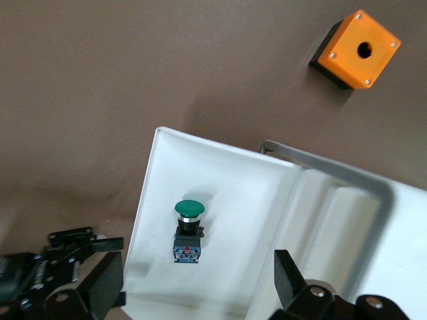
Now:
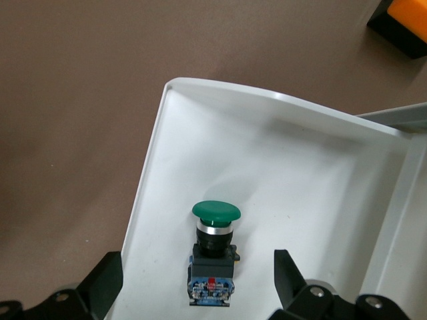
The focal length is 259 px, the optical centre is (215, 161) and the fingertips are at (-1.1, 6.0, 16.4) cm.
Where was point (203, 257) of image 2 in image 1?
[181, 235]
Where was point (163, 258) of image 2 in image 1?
[158, 234]
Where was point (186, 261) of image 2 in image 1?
[172, 236]
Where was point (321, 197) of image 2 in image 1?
[259, 197]
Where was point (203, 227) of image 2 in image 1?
[181, 218]
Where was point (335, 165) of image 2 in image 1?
[267, 177]
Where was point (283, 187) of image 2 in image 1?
[234, 191]
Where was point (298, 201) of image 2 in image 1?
[244, 199]
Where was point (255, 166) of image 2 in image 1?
[215, 178]
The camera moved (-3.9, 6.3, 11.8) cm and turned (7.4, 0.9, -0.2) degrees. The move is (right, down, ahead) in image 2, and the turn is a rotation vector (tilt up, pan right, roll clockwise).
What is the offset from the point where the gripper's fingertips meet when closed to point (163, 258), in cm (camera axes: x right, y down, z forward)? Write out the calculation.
Same point in image 1: (158, 234)
Lens distortion: small
Without the rotation = (158, 234) rotated by (-7.4, -0.9, 0.2) degrees = (151, 272)
Shift in y = 272 - 258 = 14 px
Pixels from centre = 272 - 161 = 111 px
Depth = (focal length * move down - pixels from centre * move ahead) / shift = (259 * 6.3 - 111 * 11.8) / 14 = (1631.7 - 1309.8) / 14 = 321.9 / 14 = 23.0 cm
Right of the camera = (x - centre x) * depth / focal length = (163 - 215) * 23.0 / 259 = -4.6 cm
Down from the camera = (y - centre y) * depth / focal length = (258 - 161) * 23.0 / 259 = 8.6 cm
Offset = (right, down, depth) - fingertips = (-4.6, 8.6, 23.0) - (-1.1, 6.0, 16.4) = (-3.5, 2.6, 6.6) cm
Is that point where the fingertips would close? no
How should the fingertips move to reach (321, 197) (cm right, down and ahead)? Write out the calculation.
Same point in image 1: (259, 197)
Lens distortion: small
Without the rotation = (259, 197) rotated by (-7.4, -0.9, 0.2) degrees = (256, 232)
Shift in x = 256 - 321 = -65 px
Pixels from centre = 256 - 215 = 41 px
Depth = (focal length * move right - pixels from centre * move ahead) / shift = (259 * (-3.9) - 41 * 11.8) / (-65) = (-1010.1 - 483.8) / (-65) = -1493.9 / (-65) = 23.0 cm
Right of the camera = (x - centre x) * depth / focal length = (321 - 215) * 23.0 / 259 = 9.4 cm
Down from the camera = (y - centre y) * depth / focal length = (197 - 161) * 23.0 / 259 = 3.2 cm
Offset = (right, down, depth) - fingertips = (9.4, 3.2, 23.0) - (-1.1, 6.0, 16.4) = (10.5, -2.8, 6.6) cm
Is that point where the fingertips would close? no
